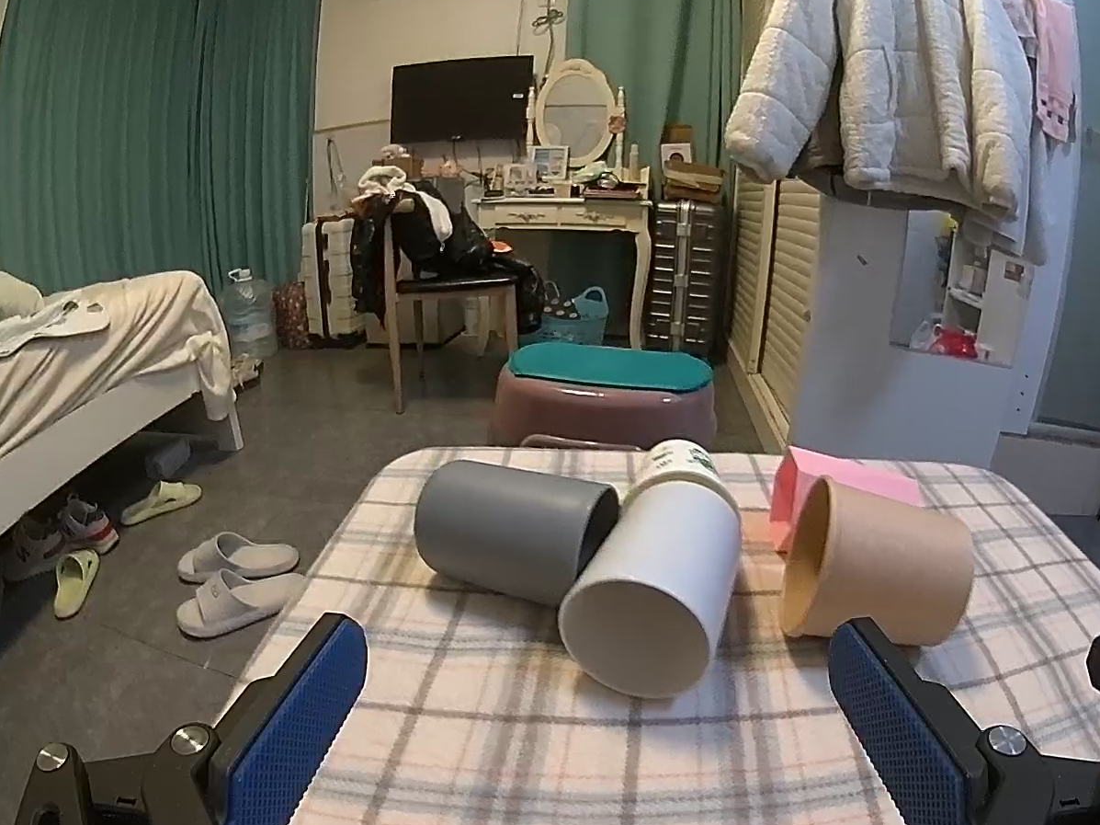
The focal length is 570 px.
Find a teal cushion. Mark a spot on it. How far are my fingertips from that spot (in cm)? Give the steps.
Where the fingertips would meet: pixel (594, 607), depth: about 13.1 cm
Teal cushion: pixel (611, 367), depth: about 85.2 cm
Ahead = object depth - fingertip depth = 85.2 - 13.1 = 72.1 cm
Right of the fingertips: about 2.4 cm
Down from the fingertips: about -17.5 cm
Total distance = sqrt(ahead^2 + right^2 + down^2) = sqrt(72.1^2 + 2.4^2 + (-17.5)^2) = 74.2 cm
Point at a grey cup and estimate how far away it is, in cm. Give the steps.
Location: (516, 531)
Edge pixels: (501, 594), (524, 470)
Size in the image = sqrt((524 - 501)^2 + (594 - 470)^2) = 126 px
Real size: about 6.8 cm
Depth = focal length * real size / size in the image = 570 * 6.8 / 126 = 30.8 cm
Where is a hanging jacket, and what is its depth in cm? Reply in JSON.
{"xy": [888, 60], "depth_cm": 74.7}
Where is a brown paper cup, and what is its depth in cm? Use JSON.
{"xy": [878, 566], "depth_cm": 24.2}
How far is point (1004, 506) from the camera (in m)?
0.415
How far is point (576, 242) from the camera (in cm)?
245.2
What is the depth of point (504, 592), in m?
0.305
